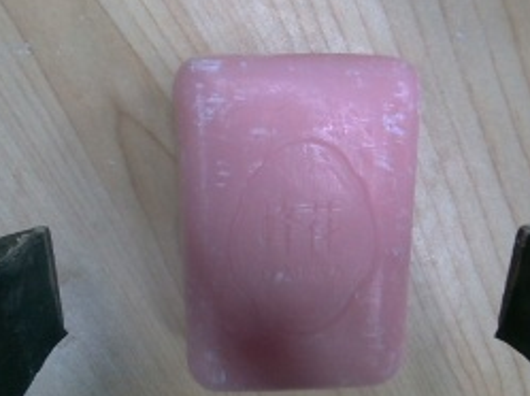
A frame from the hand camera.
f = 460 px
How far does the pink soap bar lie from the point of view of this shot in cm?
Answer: ~9.7 cm.
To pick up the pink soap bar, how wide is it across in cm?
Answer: ~4.9 cm.
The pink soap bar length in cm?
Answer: ~7.2 cm.
